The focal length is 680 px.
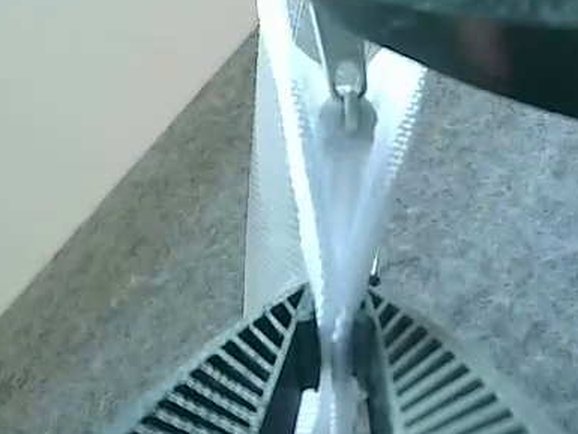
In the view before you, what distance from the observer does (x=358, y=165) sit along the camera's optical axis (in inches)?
4.96

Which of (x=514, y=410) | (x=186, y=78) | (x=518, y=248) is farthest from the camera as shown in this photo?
(x=186, y=78)

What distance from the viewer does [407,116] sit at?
0.13 metres

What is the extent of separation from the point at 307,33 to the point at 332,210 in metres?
0.04

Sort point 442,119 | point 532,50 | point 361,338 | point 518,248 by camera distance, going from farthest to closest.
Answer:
point 442,119
point 518,248
point 361,338
point 532,50

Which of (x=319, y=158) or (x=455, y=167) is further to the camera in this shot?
(x=455, y=167)

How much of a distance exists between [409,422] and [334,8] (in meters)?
0.06

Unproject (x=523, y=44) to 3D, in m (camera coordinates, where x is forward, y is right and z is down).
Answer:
(0.067, 0.024, -0.018)

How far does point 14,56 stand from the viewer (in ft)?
1.46

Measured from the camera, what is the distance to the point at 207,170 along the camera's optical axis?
0.45 meters

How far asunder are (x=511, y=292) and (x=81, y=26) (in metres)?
0.34

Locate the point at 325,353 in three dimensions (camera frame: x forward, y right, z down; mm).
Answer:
(123, 7, 25)

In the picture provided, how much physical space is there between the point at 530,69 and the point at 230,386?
0.201ft

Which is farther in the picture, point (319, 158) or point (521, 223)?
point (521, 223)

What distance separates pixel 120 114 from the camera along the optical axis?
0.51 metres

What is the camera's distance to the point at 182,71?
538 mm

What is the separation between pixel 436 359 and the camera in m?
0.10

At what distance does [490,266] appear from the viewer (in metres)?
0.29

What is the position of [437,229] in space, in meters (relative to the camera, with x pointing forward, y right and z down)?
(0.318, 0.071, 0.006)

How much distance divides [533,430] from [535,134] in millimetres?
255

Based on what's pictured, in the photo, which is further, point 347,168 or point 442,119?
point 442,119

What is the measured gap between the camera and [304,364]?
11.8 centimetres

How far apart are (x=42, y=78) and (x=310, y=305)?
15.51 inches
